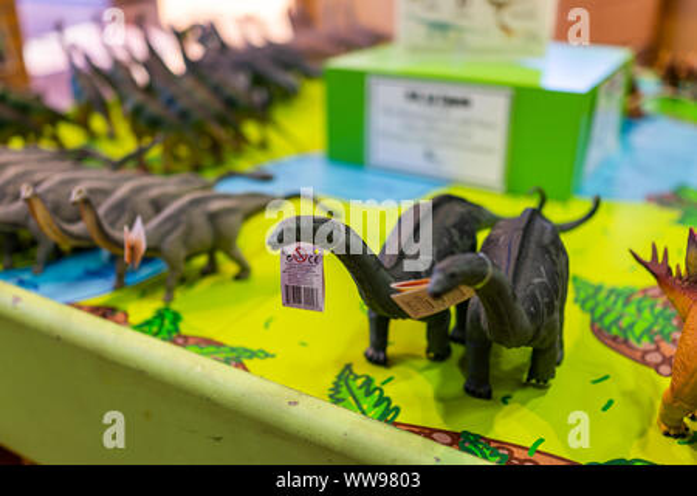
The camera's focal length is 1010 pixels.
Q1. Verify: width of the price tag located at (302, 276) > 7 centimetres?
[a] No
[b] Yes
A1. a

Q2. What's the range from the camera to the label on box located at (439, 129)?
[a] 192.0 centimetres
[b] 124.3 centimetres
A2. b

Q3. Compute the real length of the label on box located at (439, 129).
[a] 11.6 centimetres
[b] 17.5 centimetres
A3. b

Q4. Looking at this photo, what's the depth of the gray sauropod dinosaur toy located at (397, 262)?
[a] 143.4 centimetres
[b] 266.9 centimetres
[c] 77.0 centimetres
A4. c

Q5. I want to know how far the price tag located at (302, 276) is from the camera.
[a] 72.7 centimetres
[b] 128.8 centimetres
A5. a

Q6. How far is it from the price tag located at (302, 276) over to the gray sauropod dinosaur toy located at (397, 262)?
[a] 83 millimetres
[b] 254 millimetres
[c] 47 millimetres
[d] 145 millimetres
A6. a

